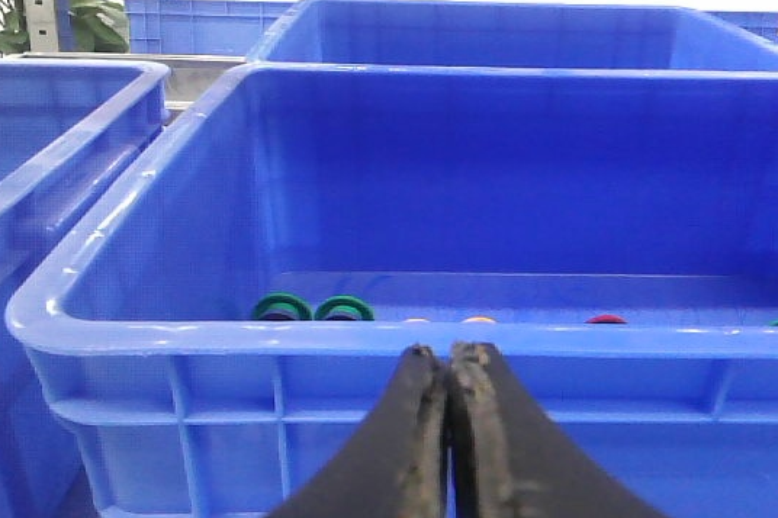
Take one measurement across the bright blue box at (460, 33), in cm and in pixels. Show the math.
True size ≈ 43.4 cm
Edges: (269, 29), (770, 42)
Apparent size = sqrt((770 - 269)^2 + (42 - 29)^2) = 501 px
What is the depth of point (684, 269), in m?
0.555
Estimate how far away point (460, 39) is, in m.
0.793
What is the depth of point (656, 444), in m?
0.229
